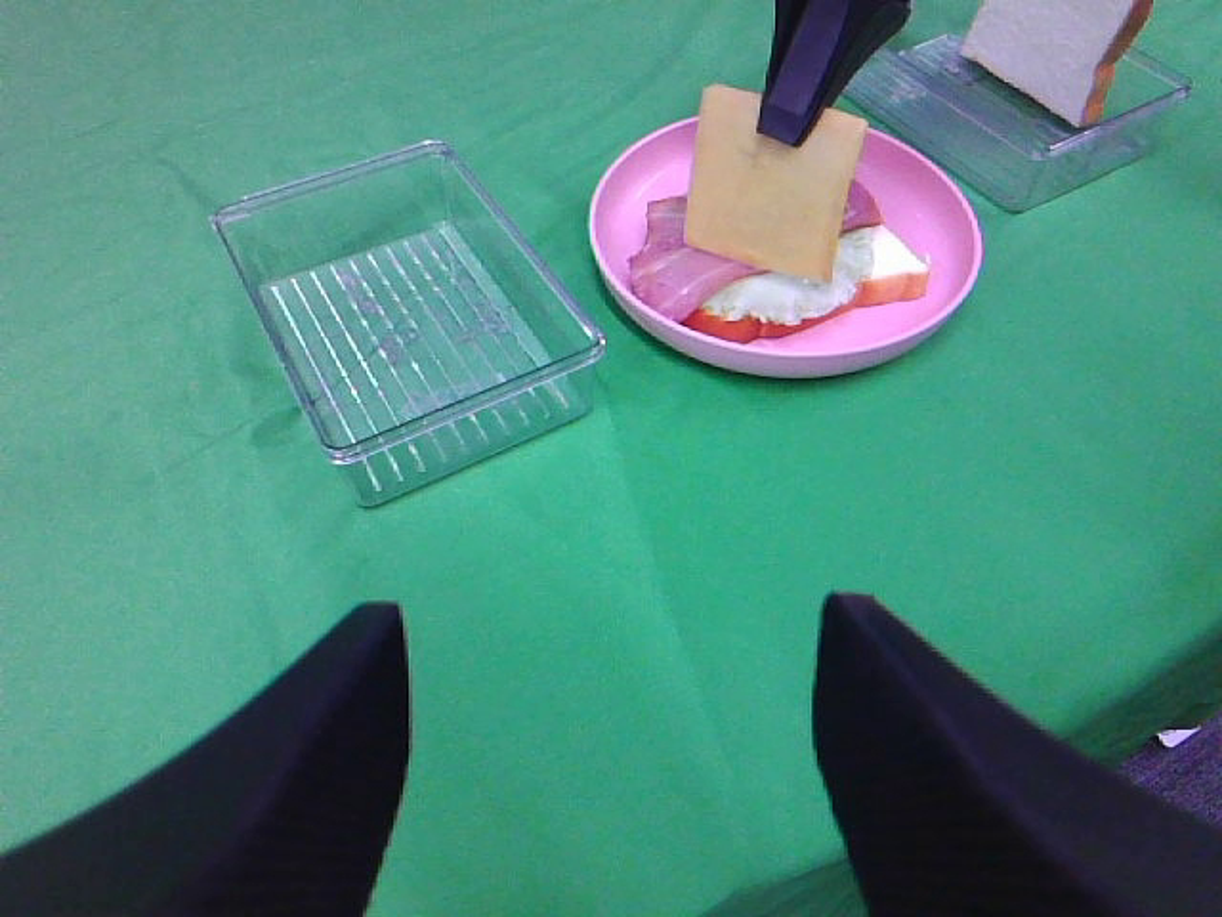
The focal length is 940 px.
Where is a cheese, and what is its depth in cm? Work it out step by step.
Pixel: (766, 199)
Opposite edges: (693, 166), (844, 199)
Apparent size = sqrt((844 - 693)^2 + (199 - 166)^2) = 155 px
Real size: about 7.5 cm
Depth = focal length * real size / apparent size = 940 * 7.5 / 155 = 45.5 cm
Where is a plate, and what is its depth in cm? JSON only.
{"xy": [927, 211], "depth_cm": 53.9}
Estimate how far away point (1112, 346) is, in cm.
49.5
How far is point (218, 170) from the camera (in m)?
0.595
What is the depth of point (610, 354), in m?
0.491
